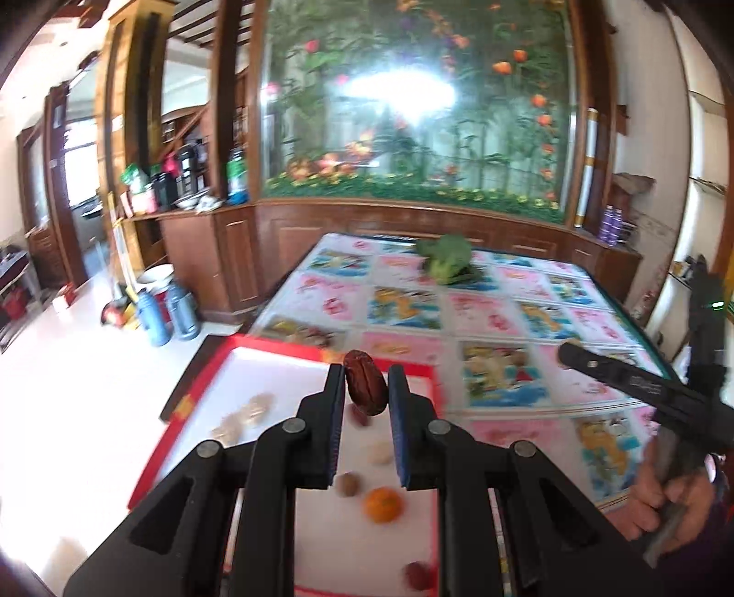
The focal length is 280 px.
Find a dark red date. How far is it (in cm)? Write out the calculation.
Pixel: (365, 388)
Edges: (352, 349), (377, 415)
Size in pixels = sqrt((377 - 352)**2 + (415 - 349)**2) = 71 px
Real size ~ 3.1 cm
Depth = focal length * real size / size in pixels = 280 * 3.1 / 71 = 12.2 cm
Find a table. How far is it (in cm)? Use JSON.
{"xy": [496, 317], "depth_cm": 46.3}
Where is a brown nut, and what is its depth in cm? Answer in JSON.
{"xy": [345, 485], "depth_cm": 19.8}
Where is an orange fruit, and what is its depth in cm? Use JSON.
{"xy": [383, 504], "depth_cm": 17.8}
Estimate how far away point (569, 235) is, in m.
1.26
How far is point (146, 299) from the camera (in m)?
1.25
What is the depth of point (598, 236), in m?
1.20
